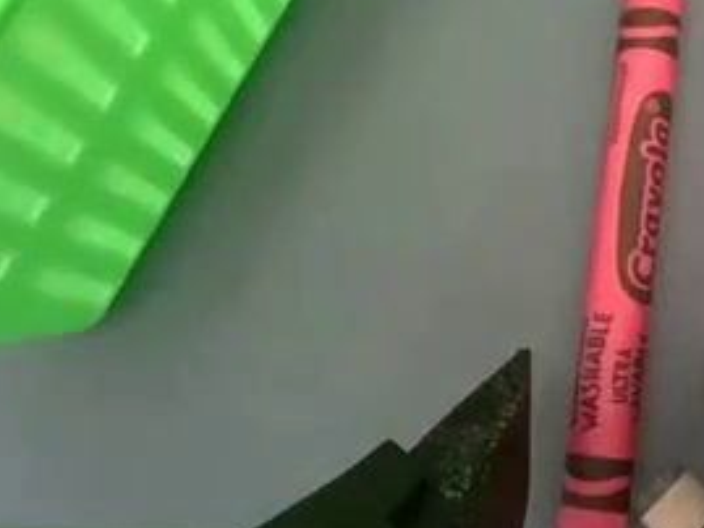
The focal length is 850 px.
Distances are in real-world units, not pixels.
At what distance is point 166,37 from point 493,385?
0.182 feet

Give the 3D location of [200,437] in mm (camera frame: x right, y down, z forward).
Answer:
(-20, 24, 124)

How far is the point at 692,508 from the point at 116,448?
78mm

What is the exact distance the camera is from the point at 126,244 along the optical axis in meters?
0.123

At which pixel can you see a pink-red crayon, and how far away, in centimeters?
[618,280], 10.5 centimeters

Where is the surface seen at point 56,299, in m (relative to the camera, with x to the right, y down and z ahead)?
(-0.035, 0.004, 0.114)

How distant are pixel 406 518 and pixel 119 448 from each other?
74mm

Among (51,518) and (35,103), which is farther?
(51,518)

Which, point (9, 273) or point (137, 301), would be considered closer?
point (9, 273)

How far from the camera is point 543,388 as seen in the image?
4.40 inches

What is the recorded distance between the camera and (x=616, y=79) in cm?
11.4

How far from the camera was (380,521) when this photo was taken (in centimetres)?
6.2

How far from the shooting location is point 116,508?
12.5 centimetres

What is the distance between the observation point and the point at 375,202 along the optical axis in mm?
124

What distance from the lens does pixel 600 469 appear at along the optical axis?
3.96 inches

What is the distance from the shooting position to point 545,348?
0.113m

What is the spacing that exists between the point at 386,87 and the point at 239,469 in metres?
0.058
